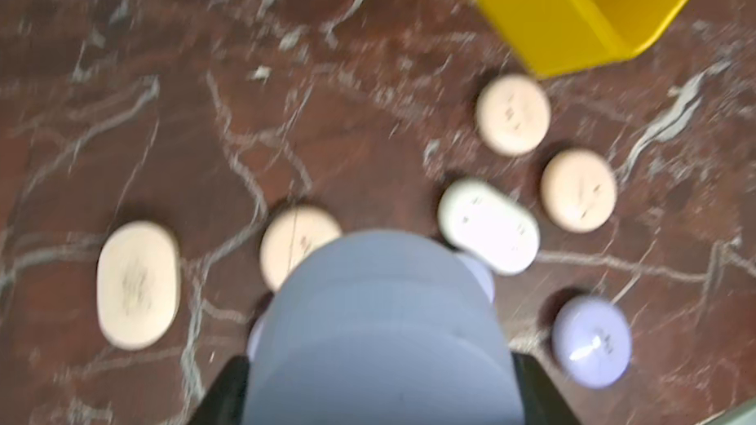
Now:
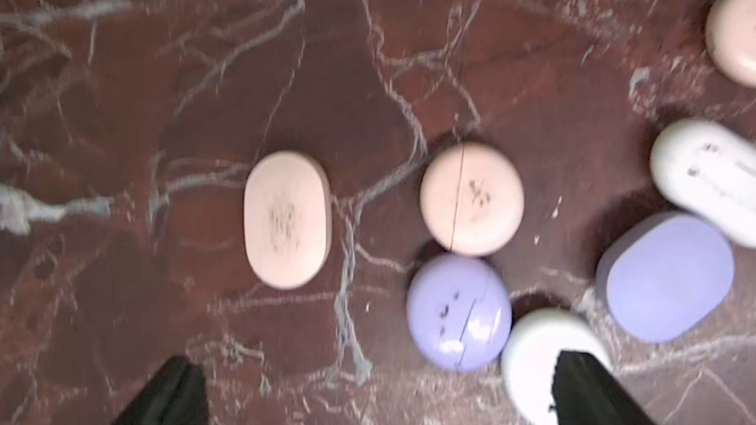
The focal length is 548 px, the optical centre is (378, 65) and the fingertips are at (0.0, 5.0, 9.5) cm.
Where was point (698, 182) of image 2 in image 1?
[469, 227]
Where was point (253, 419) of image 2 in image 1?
out of view
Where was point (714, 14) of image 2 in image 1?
[480, 101]
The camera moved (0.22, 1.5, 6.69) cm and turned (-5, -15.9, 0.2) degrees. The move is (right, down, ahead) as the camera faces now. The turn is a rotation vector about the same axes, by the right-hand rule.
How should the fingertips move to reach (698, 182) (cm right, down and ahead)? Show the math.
Same point in image 1: (469, 227)
Lens distortion: small
With the camera's turn undone = (469, 227) rotated by (5, 15.9, -0.2) degrees = (634, 187)
Shift in x = 634 - 698 = -64 px
Pixels from centre = 634 - 378 = 256 px
Depth = (focal length * move right - pixels from centre * move ahead) / shift = (548 * 0.22 - 256 * 6.69) / (-64) = (120.56 - 1712.64) / (-64) = -1592.08 / (-64) = 24.9 cm
Right of the camera ~ 14.6 cm
Down from the camera ~ 5.0 cm
From the fingertips = (right, down, depth) - fingertips = (14.6, 5.0, 24.9) - (0.0, 5.0, 9.5) = (14.6, 0.0, 15.4) cm
Between the fingers? no
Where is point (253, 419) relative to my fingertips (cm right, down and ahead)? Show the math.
Same point in image 1: out of view, so can't triangulate
Depth ~ 27.9 cm
Right of the camera ~ -6.4 cm
Down from the camera ~ 16.9 cm
From the fingertips = (right, down, depth) - fingertips = (-6.4, 16.9, 27.9) - (0.0, 5.0, 9.5) = (-6.4, 11.9, 18.4) cm
Between the fingers? no
